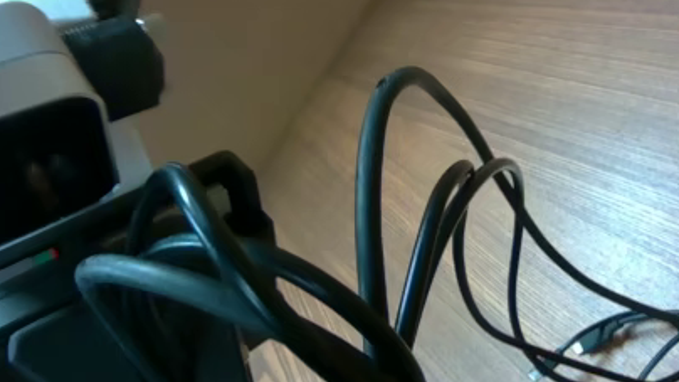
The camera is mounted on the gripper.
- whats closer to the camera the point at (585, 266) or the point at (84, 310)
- the point at (84, 310)
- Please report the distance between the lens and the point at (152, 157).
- 849 mm
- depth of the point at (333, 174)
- 722 mm
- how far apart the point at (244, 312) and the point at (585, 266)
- 353 mm
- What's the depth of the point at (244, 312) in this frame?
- 83 mm
